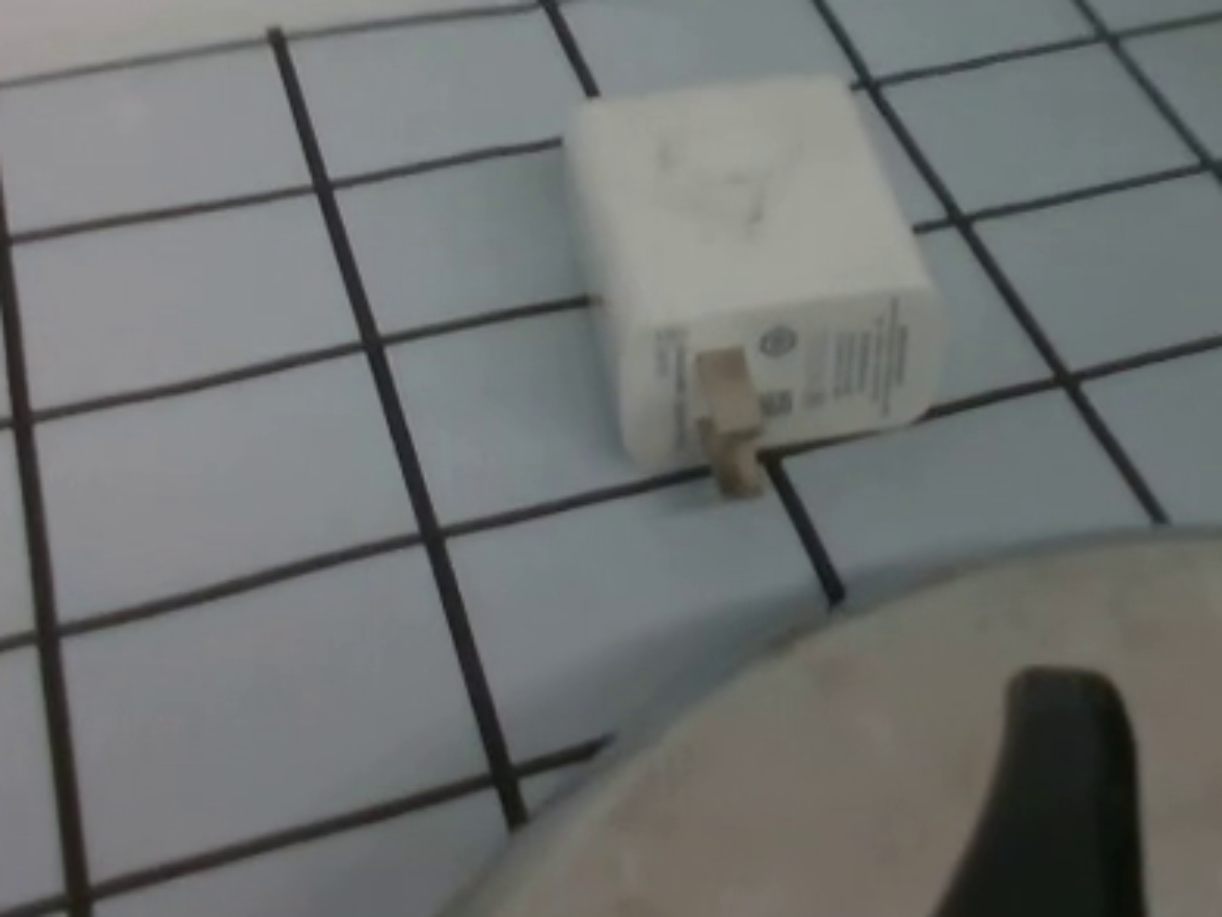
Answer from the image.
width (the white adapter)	4.6 cm
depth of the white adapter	26.0 cm
